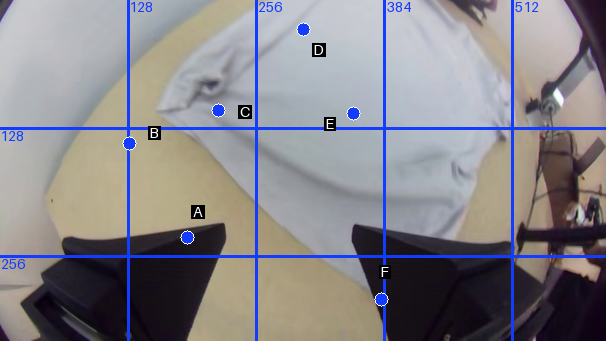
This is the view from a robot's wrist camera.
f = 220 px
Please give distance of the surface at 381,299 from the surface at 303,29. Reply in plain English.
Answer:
The vector from the surface at 381,299 to the surface at 303,29 has a length of 330 millimeters.
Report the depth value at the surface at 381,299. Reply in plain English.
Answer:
The surface at 381,299 sits 74 millimeters from the camera.
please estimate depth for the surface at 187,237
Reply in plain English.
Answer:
From the lens, the surface at 187,237 is about 71 millimeters away.
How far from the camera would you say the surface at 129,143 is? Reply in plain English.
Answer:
The range from the camera to the surface at 129,143 is 230 millimeters.
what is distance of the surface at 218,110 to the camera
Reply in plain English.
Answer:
The distance between the lens and the surface at 218,110 is 242 millimeters.
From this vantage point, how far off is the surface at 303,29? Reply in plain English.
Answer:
In this image, the depth of the surface at 303,29 is roughly 269 millimeters.
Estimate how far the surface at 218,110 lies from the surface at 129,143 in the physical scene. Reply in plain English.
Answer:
The distance separating the surface at 129,143 and the surface at 218,110 is roughly 133 millimeters.
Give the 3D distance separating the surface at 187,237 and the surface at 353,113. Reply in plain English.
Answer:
The segment joining the surface at 187,237 and the surface at 353,113 has a length of 234 millimeters.
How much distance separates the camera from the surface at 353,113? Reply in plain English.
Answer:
In this image, the depth of the surface at 353,113 is roughly 249 millimeters.
